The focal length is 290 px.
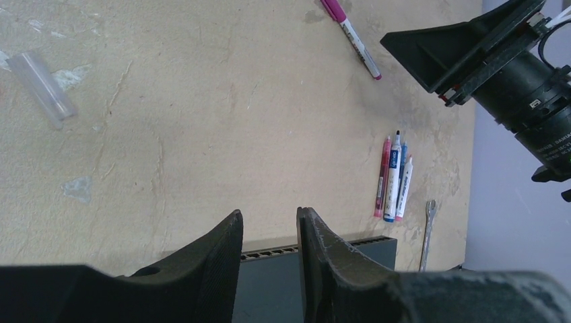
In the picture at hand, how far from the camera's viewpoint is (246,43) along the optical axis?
266 millimetres

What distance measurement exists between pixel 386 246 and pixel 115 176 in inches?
13.46

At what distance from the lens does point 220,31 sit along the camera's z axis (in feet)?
0.82

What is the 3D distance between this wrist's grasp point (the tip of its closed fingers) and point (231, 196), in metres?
0.12

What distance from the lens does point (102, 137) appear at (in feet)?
0.64

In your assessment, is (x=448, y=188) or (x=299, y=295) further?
(x=448, y=188)

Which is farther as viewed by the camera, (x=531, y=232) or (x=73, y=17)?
(x=531, y=232)

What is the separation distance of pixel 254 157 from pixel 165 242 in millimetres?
107

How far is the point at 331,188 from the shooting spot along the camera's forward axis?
35.6 cm

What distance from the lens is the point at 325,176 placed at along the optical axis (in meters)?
0.35

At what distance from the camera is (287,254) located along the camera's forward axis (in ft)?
0.93

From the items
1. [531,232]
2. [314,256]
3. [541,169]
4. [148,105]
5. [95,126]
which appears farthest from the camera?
[531,232]

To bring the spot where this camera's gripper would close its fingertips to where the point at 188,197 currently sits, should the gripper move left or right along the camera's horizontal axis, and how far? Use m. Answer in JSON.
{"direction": "left", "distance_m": 0.075}

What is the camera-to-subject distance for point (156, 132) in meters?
0.22

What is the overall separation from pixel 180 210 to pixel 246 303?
0.10 metres

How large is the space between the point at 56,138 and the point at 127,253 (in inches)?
3.58

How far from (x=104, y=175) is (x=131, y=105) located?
52 millimetres

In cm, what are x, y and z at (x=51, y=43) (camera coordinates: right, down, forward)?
(-14.7, -7.4, 17.6)

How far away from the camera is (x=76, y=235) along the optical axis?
7.45 inches

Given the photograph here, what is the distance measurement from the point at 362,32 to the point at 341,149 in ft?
0.53

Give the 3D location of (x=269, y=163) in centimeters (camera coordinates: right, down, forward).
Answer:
(-2.1, 0.0, 29.1)

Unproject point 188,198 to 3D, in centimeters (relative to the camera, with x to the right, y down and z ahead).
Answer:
(-8.3, 2.8, 23.8)

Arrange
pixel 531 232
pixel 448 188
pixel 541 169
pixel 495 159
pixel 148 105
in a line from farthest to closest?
pixel 495 159
pixel 531 232
pixel 448 188
pixel 541 169
pixel 148 105

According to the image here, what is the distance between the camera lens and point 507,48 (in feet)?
0.79

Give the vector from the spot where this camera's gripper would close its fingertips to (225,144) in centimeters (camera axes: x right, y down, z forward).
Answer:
(-4.9, -4.2, 11.0)

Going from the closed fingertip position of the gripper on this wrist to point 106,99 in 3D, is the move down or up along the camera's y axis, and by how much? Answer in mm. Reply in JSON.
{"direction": "up", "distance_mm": 68}

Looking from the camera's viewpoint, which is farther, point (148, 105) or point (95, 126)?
point (148, 105)
